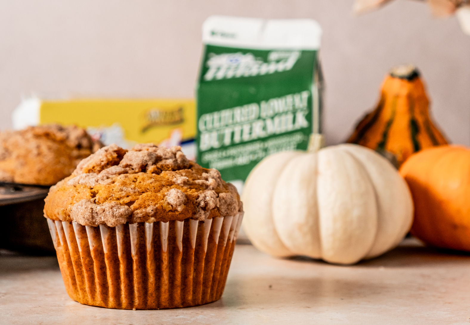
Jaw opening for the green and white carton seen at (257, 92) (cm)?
7.3
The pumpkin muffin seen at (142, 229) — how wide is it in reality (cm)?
7.1
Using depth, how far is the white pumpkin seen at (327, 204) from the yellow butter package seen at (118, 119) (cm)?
16.6
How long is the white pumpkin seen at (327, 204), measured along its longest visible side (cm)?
7.8
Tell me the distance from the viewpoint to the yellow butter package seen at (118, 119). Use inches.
17.4
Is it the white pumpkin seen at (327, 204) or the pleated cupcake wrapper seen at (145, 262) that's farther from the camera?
white pumpkin
